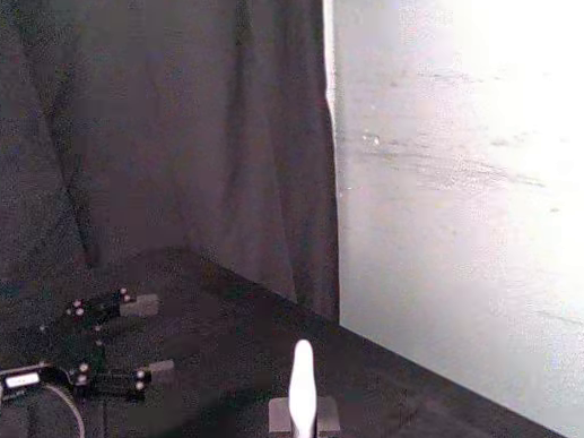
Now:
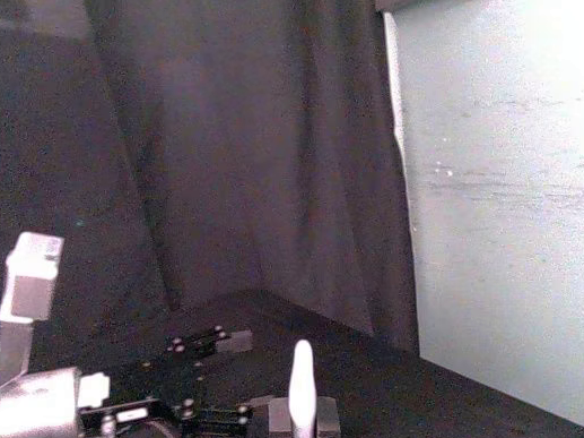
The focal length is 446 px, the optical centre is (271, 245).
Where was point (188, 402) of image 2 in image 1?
[83, 367]
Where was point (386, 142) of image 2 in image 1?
[318, 104]
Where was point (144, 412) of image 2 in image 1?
[35, 377]
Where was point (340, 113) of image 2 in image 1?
[273, 70]
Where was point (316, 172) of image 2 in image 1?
[246, 130]
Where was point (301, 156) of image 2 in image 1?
[230, 112]
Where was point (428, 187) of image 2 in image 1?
[355, 153]
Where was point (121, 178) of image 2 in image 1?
[31, 121]
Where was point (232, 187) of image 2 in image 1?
[156, 139]
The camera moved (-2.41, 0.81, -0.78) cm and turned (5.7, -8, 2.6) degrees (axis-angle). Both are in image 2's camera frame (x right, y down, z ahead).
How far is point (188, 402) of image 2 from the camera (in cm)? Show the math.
Match in image 1: (83, 367)
Lens distortion: small
With the camera's turn undone = (83, 367) rotated by (-5.7, 8, -2.6) degrees = (154, 416)
Disparity in x = 154 - 188 = -34 px
Pixels from centre = 154 - 271 = -117 px
Depth = (focal length * move right - pixels from centre * move ahead) / disparity = (446 * (-2.41) - (-117) * (-0.78)) / (-34) = (-1074.86 - 91.26) / (-34) = -1166.12 / (-34) = 34.3 cm
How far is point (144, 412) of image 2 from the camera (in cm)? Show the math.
Match in image 1: (35, 377)
Lens distortion: small
With the camera's turn undone = (35, 377) rotated by (-5.7, 8, -2.6) degrees = (110, 426)
Disparity in x = 110 - 144 = -34 px
Pixels from centre = 110 - 271 = -161 px
Depth = (focal length * move right - pixels from centre * move ahead) / disparity = (446 * (-2.41) - (-161) * (-0.78)) / (-34) = (-1074.86 - 125.58) / (-34) = -1200.44 / (-34) = 35.3 cm
